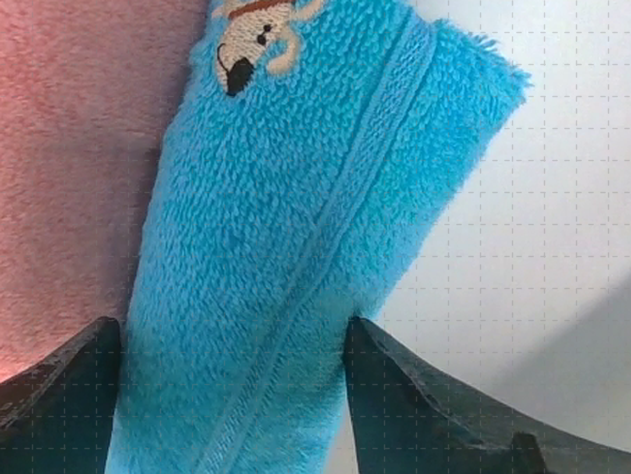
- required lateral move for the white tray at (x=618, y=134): Right
